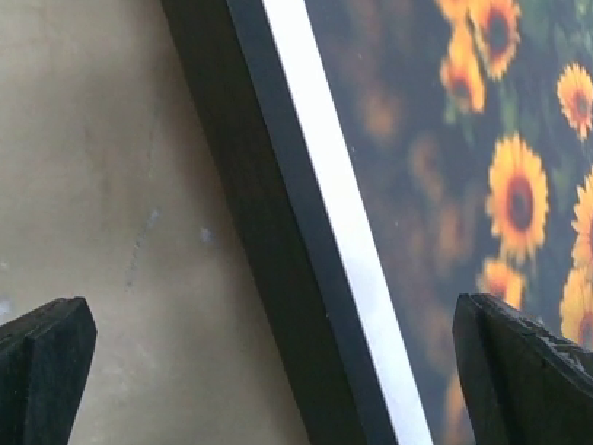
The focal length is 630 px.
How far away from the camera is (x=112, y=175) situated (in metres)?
0.206

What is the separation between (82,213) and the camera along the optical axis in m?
0.200

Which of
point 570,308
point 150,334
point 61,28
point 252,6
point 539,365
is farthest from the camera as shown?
point 570,308

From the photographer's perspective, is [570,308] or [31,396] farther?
[570,308]

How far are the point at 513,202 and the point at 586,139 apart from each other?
3.58 inches

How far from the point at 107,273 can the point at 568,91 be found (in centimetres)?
24.1

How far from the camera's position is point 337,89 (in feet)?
0.624

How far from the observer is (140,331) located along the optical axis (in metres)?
0.213

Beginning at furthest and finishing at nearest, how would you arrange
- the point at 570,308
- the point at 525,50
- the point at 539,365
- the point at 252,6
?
1. the point at 570,308
2. the point at 525,50
3. the point at 252,6
4. the point at 539,365

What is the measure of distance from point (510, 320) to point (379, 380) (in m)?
0.077

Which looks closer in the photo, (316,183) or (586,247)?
(316,183)

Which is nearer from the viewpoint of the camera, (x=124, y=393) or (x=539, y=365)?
(x=539, y=365)

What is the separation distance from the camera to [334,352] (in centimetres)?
18.9

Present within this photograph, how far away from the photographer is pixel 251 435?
0.240 m

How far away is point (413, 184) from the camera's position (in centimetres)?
21.6

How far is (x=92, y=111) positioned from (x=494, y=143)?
0.158 m

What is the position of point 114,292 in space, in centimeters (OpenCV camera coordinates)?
(-6.0, 2.3, 20.7)

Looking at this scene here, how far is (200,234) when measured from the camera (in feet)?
0.738

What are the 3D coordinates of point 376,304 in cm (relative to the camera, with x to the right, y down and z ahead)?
(2.5, 2.5, 19.3)

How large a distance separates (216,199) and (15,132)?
0.071 meters

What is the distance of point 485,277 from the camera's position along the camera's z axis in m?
0.250

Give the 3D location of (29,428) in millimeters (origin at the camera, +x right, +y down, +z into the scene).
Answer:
(-49, 38, 117)

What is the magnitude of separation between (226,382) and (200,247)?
5.2cm
